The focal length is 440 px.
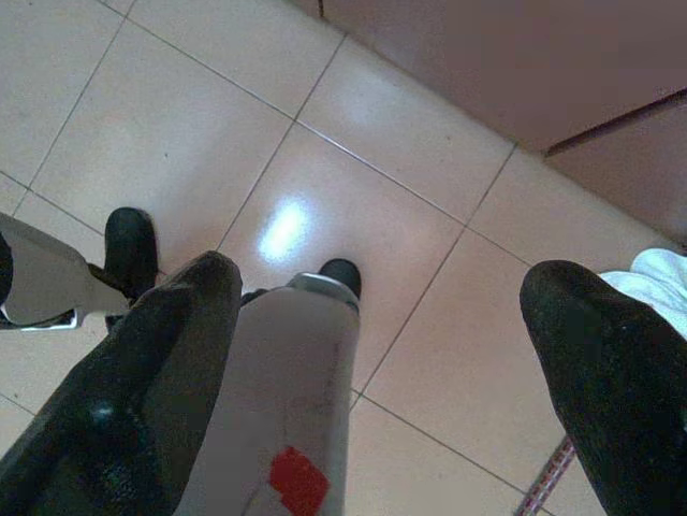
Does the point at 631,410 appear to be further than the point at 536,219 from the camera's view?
No

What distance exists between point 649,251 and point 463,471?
1.367 ft

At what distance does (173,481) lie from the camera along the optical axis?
68 mm

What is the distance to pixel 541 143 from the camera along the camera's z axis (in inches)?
21.72

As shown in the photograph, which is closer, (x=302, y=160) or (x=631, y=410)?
(x=631, y=410)

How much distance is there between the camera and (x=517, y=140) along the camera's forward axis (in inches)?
23.20

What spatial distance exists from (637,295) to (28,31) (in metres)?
0.95

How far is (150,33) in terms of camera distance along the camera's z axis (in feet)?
2.06

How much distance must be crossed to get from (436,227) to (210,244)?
33.5cm

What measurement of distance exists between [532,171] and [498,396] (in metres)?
0.33

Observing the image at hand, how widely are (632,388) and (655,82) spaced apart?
1.221ft

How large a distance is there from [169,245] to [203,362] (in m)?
0.61

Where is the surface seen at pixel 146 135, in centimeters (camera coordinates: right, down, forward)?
(-28.4, -16.8, 63.6)

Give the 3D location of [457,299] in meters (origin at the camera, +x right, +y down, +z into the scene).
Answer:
(0.177, 0.073, 0.637)

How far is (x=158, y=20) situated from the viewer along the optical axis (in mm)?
628

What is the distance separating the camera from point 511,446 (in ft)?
2.08

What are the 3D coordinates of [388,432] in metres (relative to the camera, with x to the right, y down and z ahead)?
(0.075, 0.276, 0.647)

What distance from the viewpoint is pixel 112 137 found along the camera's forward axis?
637 millimetres

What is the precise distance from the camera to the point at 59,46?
2.075ft

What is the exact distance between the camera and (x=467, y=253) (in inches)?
24.59
